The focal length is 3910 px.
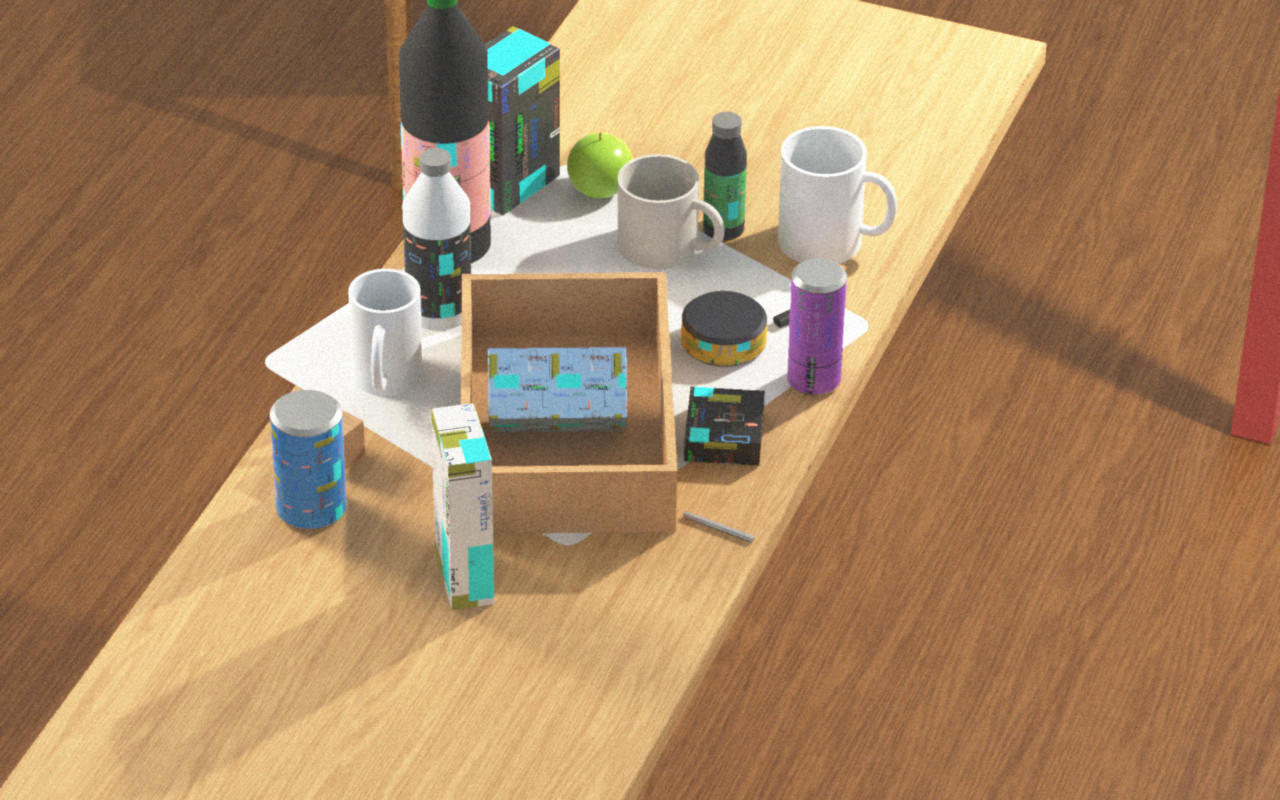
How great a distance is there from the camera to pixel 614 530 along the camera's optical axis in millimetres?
3648

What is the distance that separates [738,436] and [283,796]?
608 mm

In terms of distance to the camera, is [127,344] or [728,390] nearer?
[728,390]

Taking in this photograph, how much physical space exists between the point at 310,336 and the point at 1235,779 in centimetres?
142.4

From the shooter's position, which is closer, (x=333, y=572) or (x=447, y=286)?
(x=333, y=572)

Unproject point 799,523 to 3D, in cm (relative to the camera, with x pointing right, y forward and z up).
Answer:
(20.6, 504.2, -15.9)

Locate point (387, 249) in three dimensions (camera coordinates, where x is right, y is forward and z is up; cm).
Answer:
(-35.4, 548.2, 21.1)

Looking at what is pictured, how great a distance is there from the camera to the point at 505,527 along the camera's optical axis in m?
3.641

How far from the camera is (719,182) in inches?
155.66

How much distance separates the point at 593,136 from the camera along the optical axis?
403.1cm

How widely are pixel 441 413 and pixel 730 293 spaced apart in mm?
468

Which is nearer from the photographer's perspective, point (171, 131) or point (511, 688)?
point (511, 688)

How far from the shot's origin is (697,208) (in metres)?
3.926

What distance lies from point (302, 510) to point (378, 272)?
281 millimetres

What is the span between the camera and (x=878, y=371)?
5.284m

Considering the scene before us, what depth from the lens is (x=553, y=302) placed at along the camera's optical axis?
384.3 centimetres

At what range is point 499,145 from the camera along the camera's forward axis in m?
3.972
